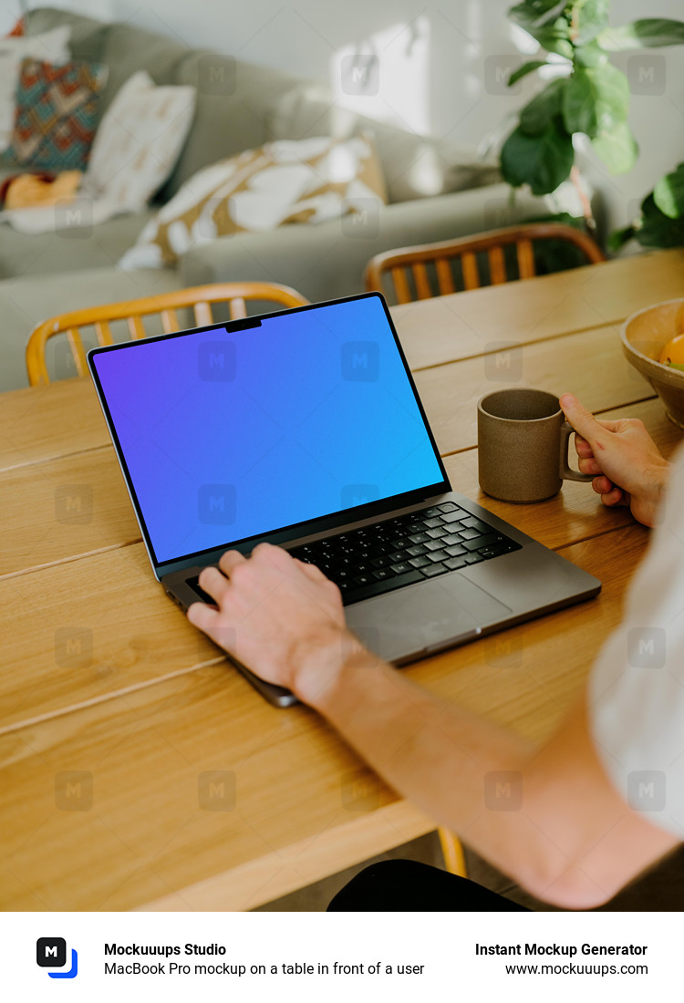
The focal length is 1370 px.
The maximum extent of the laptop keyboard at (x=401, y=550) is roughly 25 cm.
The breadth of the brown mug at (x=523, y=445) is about 8 cm.
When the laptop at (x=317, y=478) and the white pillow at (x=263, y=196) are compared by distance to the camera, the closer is the laptop.
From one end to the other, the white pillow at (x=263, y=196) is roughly 53 cm.
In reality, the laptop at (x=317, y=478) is 28 cm wide.
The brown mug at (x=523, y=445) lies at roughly 109 cm from the camera.
